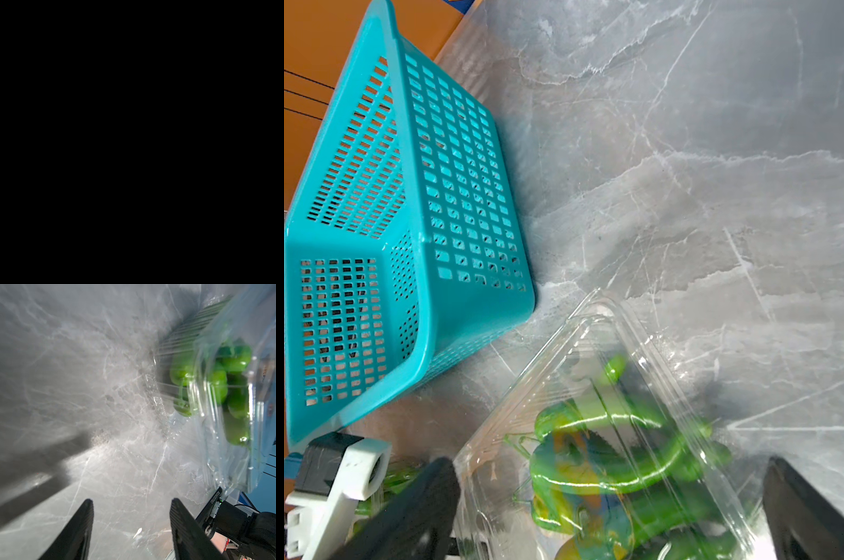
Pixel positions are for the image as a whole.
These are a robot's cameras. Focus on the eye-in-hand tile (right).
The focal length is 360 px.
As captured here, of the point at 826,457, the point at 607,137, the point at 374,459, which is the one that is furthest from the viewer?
the point at 374,459

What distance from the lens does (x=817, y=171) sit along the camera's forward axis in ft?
0.50

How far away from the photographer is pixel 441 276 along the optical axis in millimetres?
226

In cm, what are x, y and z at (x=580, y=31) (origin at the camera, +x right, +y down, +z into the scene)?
(1.4, -17.7, 27.1)

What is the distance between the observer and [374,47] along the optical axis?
306 mm

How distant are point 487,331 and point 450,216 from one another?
7.7cm

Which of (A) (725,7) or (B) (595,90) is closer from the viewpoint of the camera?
(A) (725,7)

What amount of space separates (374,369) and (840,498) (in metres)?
0.48

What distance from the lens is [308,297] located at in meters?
0.48

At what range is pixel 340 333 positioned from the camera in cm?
47.4

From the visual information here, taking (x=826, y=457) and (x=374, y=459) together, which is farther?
(x=374, y=459)

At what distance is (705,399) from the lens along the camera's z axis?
192 mm

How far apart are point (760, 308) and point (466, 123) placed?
0.26 metres

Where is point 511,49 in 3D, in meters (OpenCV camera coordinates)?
(-0.046, -0.199, 0.336)

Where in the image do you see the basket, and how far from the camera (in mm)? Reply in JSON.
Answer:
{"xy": [449, 184], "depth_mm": 259}

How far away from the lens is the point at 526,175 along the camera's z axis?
1.030 ft

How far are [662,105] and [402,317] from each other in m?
0.41

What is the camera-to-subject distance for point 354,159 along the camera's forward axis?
0.41 m
